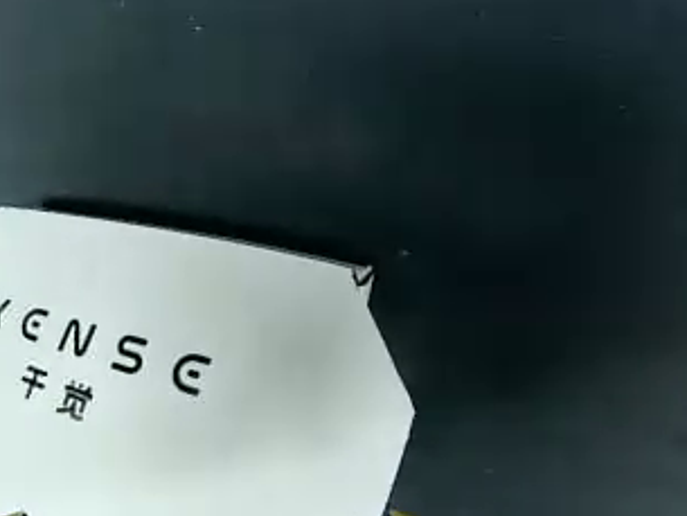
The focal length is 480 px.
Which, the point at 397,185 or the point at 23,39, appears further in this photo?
the point at 23,39

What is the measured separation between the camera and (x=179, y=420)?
0.521ft

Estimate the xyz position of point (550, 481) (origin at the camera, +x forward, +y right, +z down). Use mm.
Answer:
(208, 113, 103)

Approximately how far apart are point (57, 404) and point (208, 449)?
70mm

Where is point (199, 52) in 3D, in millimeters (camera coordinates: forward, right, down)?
(213, -63, -104)

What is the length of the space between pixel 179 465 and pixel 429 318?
0.124 m

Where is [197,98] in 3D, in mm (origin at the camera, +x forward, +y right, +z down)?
(217, -66, -81)

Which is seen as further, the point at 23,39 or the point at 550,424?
the point at 23,39

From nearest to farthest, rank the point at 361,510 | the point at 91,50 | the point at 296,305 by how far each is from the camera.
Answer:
the point at 361,510, the point at 296,305, the point at 91,50

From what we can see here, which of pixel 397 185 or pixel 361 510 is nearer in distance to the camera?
pixel 361 510

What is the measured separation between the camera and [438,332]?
0.211m

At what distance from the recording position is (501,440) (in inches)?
8.31

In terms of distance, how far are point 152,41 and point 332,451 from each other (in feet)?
0.695

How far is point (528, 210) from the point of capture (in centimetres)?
19.6

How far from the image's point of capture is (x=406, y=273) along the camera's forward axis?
0.693 ft

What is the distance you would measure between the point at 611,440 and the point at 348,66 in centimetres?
21.2

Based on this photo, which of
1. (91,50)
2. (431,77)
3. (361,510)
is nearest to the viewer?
(361,510)

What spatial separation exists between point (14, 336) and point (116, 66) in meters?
0.152

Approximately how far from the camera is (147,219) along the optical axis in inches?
9.15

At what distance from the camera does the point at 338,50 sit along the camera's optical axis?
202 mm

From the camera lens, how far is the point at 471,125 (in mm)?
196

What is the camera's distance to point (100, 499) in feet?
0.479

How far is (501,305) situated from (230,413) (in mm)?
125
